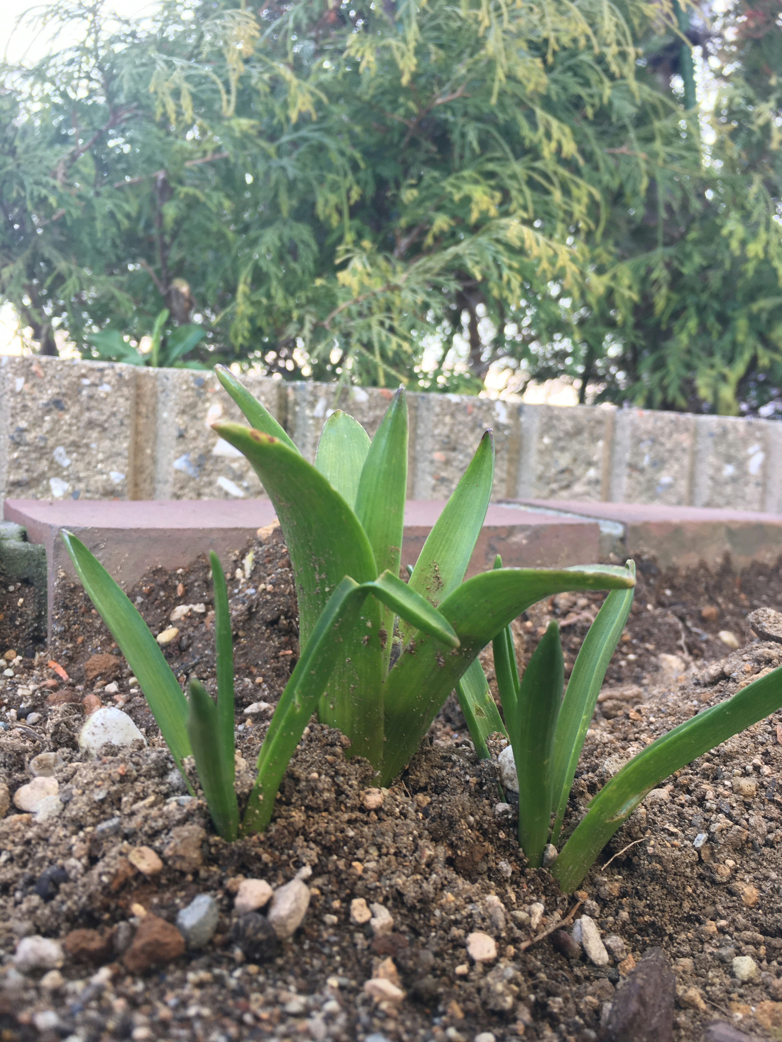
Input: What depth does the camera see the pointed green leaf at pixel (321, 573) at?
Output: 303 mm
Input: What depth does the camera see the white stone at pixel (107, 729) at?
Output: 356 mm
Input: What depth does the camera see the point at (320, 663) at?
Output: 275 mm
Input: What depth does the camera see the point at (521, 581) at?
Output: 265 mm
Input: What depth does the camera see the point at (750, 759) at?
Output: 378 mm
